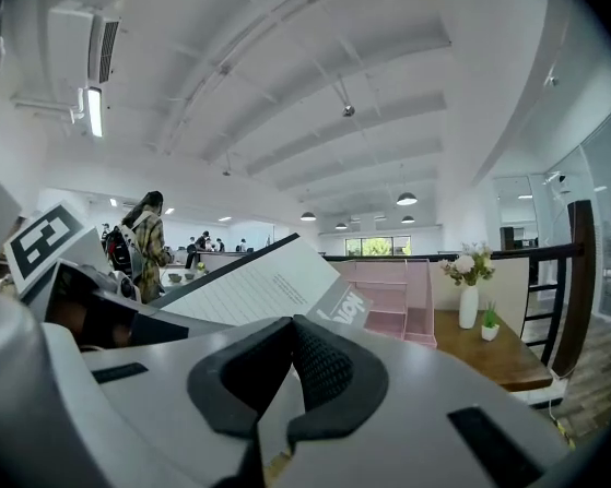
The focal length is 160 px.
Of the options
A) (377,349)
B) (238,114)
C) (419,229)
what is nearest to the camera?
(377,349)

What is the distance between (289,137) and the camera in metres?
3.304

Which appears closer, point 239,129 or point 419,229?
point 239,129

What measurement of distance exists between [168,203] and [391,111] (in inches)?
221.68

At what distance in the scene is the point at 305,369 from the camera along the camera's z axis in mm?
90

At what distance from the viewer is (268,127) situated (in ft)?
9.670

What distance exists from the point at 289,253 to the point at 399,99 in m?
3.698

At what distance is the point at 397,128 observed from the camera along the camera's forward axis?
9.143 feet

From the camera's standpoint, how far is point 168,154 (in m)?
2.899

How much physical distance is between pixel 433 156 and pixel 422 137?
0.750m

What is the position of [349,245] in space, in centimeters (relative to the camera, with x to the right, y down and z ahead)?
(155.8, 4.6, 581.4)

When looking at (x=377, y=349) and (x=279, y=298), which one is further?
(x=279, y=298)

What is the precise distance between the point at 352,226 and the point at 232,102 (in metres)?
5.137

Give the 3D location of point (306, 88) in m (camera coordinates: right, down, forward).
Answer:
(0.056, -2.446, 1.997)

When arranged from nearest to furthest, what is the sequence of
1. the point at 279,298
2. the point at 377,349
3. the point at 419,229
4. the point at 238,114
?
the point at 377,349 < the point at 279,298 < the point at 238,114 < the point at 419,229

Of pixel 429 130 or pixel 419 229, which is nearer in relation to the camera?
pixel 429 130

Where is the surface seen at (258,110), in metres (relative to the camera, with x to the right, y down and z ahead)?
(-0.850, -2.490, 2.466)

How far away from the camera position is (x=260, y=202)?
203.34 inches

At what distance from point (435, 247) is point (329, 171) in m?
4.305

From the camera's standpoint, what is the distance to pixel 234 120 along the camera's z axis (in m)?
2.598

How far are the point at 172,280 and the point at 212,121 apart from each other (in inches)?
122.08

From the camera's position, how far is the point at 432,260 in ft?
2.584

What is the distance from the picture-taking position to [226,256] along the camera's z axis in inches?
76.56
